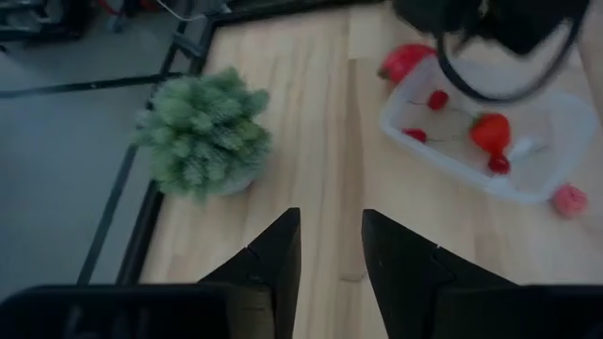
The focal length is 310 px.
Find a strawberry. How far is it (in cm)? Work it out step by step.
Location: (491, 128)
Endpoints: (475, 120), (508, 142)
Size in the image = √((508 - 475)² + (142 - 120)²) = 40 px
Actual size ≈ 4.2 cm
Distance from the camera = focal length × actual size / size in the image = 310 × 4.2 / 40 = 32.5 cm
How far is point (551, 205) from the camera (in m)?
0.302
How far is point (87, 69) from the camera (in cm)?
220.9
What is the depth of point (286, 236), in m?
0.081
